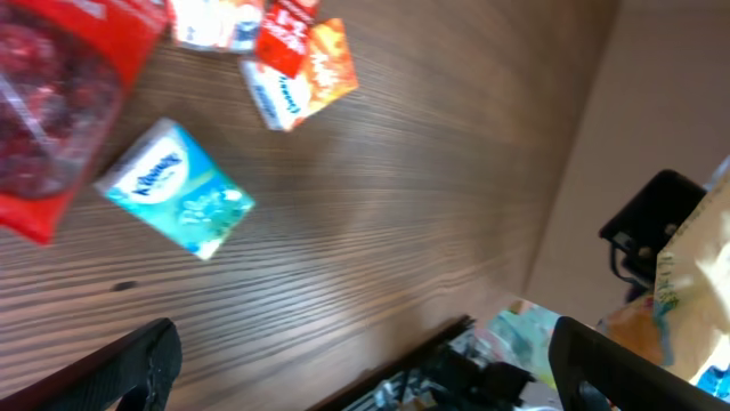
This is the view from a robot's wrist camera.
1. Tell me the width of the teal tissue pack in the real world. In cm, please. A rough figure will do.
5 cm
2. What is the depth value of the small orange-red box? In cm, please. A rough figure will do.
24 cm
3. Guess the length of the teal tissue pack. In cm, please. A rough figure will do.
7 cm
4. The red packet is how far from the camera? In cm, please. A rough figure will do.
14 cm
